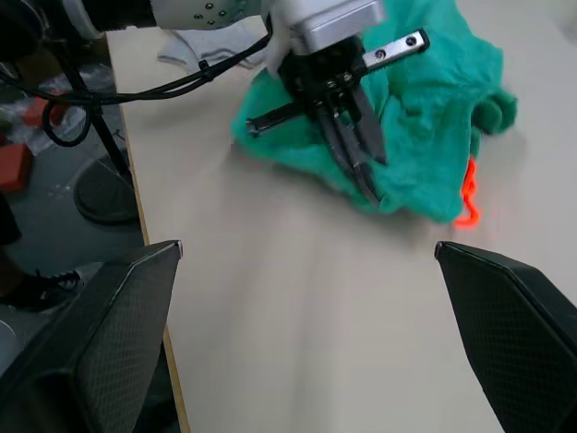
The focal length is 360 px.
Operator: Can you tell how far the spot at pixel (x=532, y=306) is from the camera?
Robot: Roughly 6.4 centimetres.
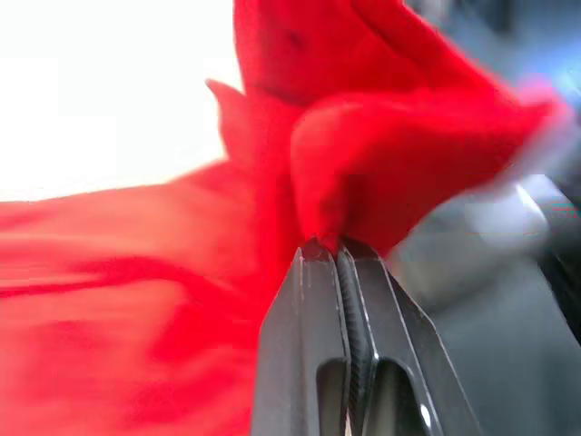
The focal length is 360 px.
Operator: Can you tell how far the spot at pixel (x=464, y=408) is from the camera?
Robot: Roughly 5.3 centimetres.
